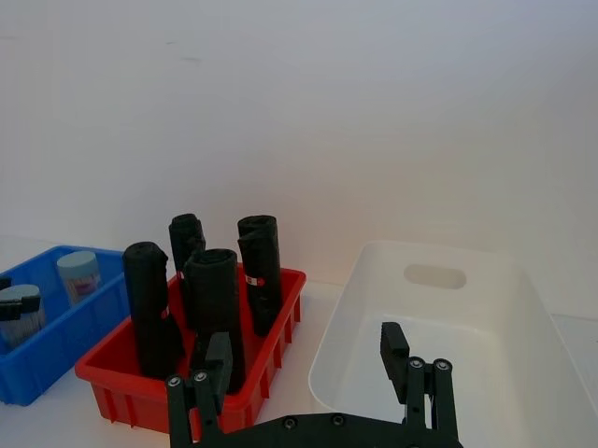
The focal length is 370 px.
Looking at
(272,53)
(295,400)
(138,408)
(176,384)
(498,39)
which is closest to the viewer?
(176,384)

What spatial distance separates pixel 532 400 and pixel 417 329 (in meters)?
0.16

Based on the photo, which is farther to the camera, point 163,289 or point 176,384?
point 163,289

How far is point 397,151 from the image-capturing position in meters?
0.51

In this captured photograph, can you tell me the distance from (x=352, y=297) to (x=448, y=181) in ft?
0.70

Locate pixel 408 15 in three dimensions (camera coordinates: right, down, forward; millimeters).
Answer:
(135, -255, 445)

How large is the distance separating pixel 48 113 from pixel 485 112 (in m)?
0.70

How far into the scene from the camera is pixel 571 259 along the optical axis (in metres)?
0.50

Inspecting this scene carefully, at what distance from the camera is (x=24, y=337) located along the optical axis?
0.46 m

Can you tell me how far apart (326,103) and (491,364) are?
1.282 ft

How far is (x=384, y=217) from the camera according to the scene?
0.55 meters

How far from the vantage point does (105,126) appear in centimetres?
62.3

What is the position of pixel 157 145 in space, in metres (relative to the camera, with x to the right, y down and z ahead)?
(-0.234, -0.132, 0.610)

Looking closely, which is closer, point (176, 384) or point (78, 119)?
point (176, 384)

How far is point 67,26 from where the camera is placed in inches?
22.60

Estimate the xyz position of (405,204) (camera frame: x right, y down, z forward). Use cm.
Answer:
(15.6, -2.8, 53.4)

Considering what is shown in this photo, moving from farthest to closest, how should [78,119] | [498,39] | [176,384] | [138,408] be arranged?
1. [78,119]
2. [498,39]
3. [138,408]
4. [176,384]

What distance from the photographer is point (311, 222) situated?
1.928ft

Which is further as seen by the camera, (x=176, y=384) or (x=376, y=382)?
(x=376, y=382)

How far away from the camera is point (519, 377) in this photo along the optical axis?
1.249 feet

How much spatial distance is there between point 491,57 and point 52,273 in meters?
0.69

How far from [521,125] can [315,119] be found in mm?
265

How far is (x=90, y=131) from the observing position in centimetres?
63.6
